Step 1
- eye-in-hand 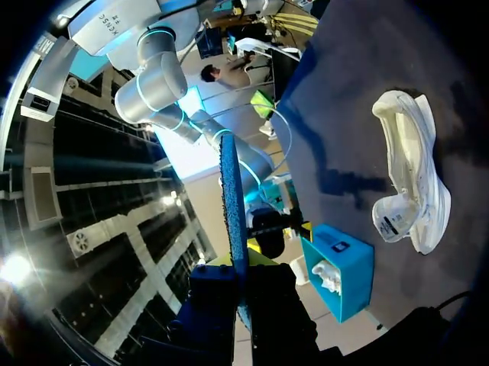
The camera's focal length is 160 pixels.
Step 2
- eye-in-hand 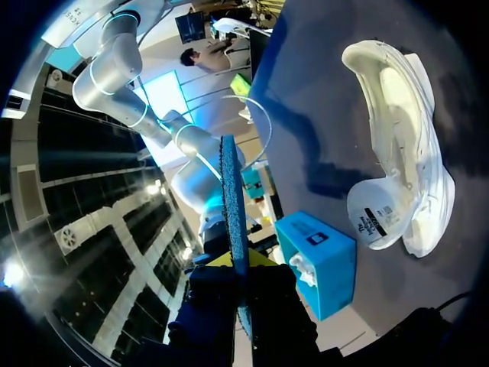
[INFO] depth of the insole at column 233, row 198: 7.3 cm
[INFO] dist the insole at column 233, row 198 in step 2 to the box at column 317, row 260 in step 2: 37.2 cm
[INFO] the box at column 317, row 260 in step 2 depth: 34.0 cm
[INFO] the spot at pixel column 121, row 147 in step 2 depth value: 450.7 cm
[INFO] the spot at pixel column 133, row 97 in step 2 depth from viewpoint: 34.0 cm
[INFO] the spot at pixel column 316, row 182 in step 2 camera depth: 48.0 cm
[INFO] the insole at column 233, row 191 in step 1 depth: 7.2 cm
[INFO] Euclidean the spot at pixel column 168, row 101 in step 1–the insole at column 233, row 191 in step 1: 35.7 cm
